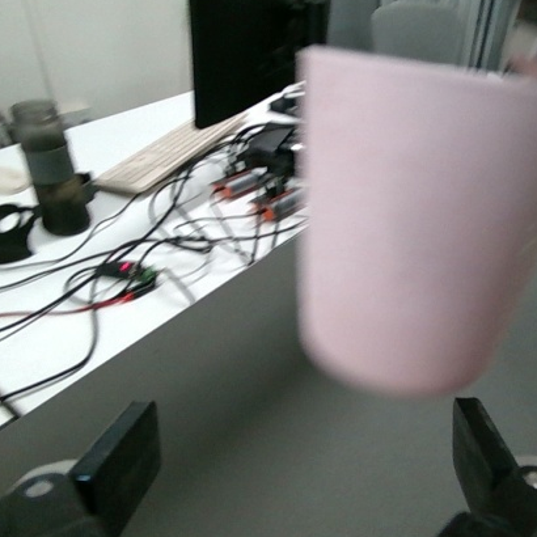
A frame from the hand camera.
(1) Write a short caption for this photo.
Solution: A pink cup is held up in front of a white desk strewn with cables.
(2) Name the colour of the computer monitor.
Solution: Black
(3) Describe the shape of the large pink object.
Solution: It is a tapered cylinder, narrower at the bottom with rounded lower edges.
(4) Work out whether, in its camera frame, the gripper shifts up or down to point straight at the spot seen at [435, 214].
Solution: up
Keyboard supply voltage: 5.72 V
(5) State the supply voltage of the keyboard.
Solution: 5.72 V
